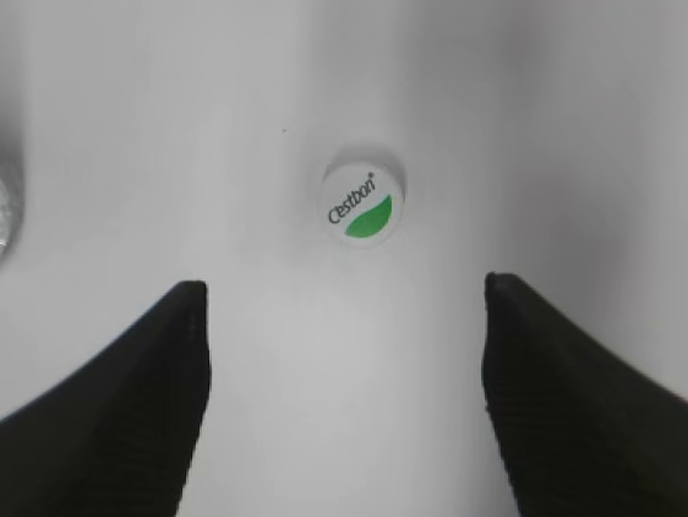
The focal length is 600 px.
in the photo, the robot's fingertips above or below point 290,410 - above
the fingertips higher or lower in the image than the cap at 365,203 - lower
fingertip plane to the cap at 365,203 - 86 millimetres
